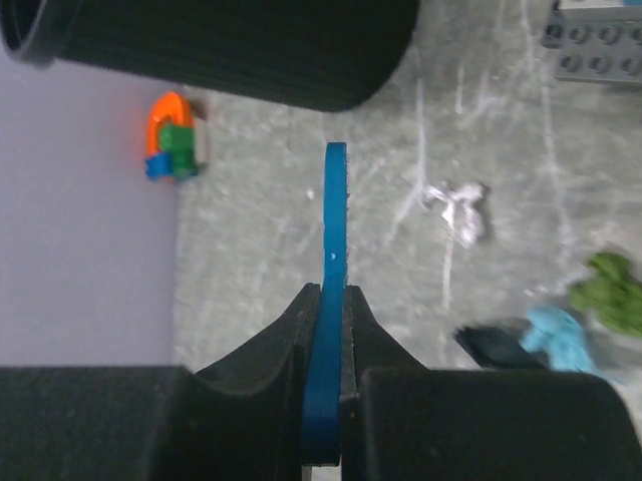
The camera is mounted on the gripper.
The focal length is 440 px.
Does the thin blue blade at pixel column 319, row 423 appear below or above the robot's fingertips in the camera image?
Below.

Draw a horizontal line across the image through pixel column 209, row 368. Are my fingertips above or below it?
Above.

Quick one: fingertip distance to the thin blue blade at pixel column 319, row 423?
5.8 centimeters.

